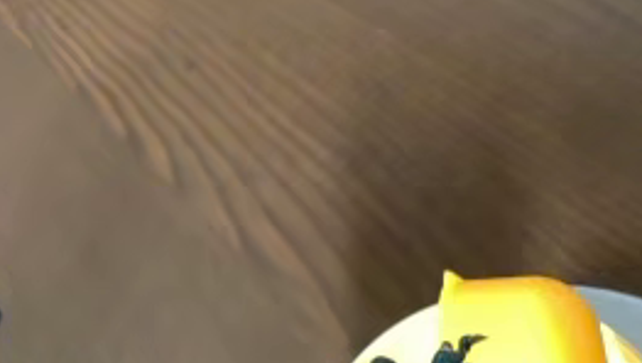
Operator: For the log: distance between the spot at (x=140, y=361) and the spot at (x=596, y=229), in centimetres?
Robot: About 23.7 cm
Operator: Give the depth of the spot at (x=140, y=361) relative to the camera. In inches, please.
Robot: About 16.5 in
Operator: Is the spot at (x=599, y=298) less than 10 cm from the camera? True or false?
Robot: False
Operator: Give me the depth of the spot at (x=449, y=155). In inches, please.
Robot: About 15.0 in
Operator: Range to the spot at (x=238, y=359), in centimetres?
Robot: About 38.8 cm
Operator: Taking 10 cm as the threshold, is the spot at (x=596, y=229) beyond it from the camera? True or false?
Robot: True
